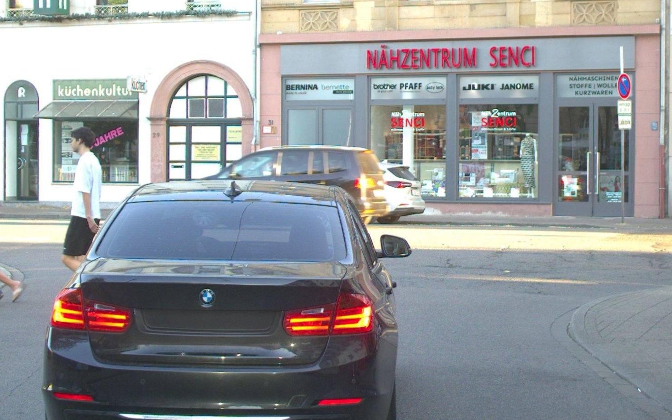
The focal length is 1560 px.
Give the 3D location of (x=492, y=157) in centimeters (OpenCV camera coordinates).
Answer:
(401, -133, 3995)

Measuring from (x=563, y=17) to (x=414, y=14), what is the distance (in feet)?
12.7

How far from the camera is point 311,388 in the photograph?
7.14 metres

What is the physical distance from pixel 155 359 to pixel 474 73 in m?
32.5

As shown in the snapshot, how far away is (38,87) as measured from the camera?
44.0 metres

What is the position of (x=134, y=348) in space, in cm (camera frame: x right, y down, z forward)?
(-91, 63, 713)

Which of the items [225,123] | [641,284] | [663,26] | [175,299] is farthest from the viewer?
[225,123]

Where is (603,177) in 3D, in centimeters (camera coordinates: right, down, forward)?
(650, -79, 3788)

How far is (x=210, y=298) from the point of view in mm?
7042

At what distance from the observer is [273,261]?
24.5ft

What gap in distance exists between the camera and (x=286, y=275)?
730 cm

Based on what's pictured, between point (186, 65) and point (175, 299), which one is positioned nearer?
point (175, 299)

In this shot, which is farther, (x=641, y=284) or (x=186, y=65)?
(x=186, y=65)

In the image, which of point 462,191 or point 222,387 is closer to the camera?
point 222,387

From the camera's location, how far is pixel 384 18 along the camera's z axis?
40.0 m

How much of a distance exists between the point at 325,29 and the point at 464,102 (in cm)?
425

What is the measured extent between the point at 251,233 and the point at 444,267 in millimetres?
13474

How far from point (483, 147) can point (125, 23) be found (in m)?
10.4

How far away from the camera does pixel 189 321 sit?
7130 millimetres

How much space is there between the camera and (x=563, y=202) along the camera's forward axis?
38271 mm

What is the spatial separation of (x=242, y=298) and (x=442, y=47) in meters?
32.7

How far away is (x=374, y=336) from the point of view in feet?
24.0

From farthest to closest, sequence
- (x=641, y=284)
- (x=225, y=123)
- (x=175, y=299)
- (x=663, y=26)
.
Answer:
(x=225, y=123) > (x=663, y=26) > (x=641, y=284) > (x=175, y=299)
